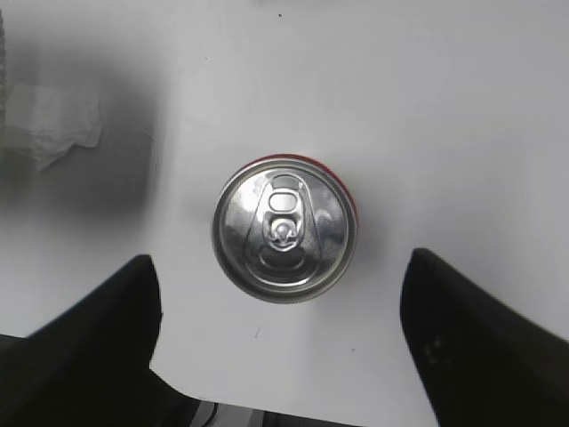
I'd like the distance from the camera to point column 287, row 197. Round it. Reply in plain English.
Answer: It's roughly 17cm from the lens.
I'd like the distance from the camera to point column 441, row 273. Round it. Reply in plain English.
Answer: It's roughly 11cm from the lens.
I'd like the distance from the camera to point column 99, row 303. Round it. Reply in plain English.
Answer: It's roughly 9cm from the lens.
I'd like the distance from the camera to point column 46, row 59. Round it. Reply in plain English.
Answer: It's roughly 33cm from the lens.
I'd like the distance from the camera to point column 44, row 276. Round it. Reply in plain English.
Answer: It's roughly 34cm from the lens.
I'd like the distance from the camera to point column 7, row 102. Round it. Reply in plain English.
Answer: It's roughly 33cm from the lens.
